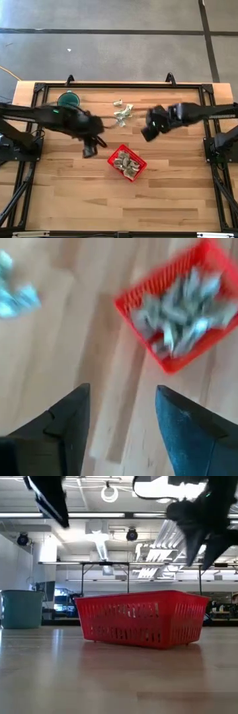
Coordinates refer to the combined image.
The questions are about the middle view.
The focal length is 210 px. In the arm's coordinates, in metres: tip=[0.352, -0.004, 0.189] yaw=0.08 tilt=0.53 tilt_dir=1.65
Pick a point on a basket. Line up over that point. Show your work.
Basket: pixel (189, 314)
Spot straight below the gripper: (114, 397)
Gap right in the image: about 0.099 m
Gap up in the image: about 0.107 m
Image right, in the arm's axes = (cos(yaw), sin(yaw)) = (cos(0.08), sin(0.08)) = (0.997, 0.080)
Image up, in the arm's axes = (-sin(yaw), cos(yaw)) = (-0.080, 0.997)
Move = gap right * image right + gap up * image up = 0.099 * (0.997, 0.080) + 0.107 * (-0.080, 0.997) = (0.090, 0.115) m
Goal = tip + move = (0.352, -0.004) + (0.090, 0.115) = (0.442, 0.111) m
Distance to move = sqrt(0.090^2 + 0.115^2) = 0.146 m
Lined up before moving (within 0.02 m)? 0.146 >= 0.02, so no
